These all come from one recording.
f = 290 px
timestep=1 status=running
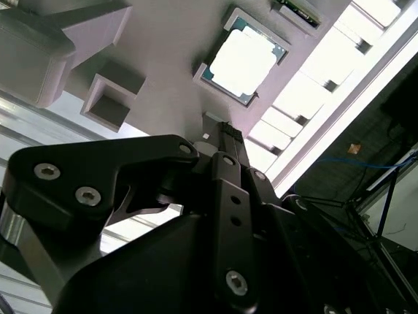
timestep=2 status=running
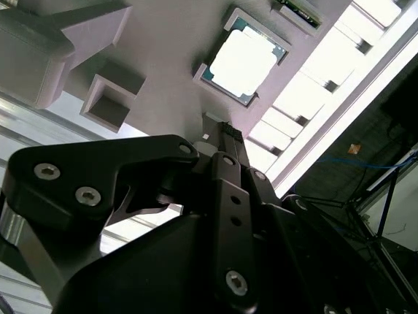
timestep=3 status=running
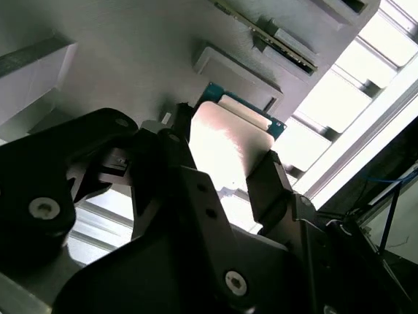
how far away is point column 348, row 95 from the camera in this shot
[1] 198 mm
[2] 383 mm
1
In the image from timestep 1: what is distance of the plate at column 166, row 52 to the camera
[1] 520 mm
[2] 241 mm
2
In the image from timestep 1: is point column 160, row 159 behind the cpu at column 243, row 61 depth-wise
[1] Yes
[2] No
2
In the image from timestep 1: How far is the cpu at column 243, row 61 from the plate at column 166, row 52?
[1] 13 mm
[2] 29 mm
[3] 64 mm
3
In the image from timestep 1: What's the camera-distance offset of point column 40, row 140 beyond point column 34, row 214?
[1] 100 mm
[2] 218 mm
2
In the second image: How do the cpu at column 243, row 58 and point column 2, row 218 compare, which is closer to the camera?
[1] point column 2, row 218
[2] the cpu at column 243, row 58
1
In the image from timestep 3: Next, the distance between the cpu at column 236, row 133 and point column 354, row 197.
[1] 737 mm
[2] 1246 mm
2
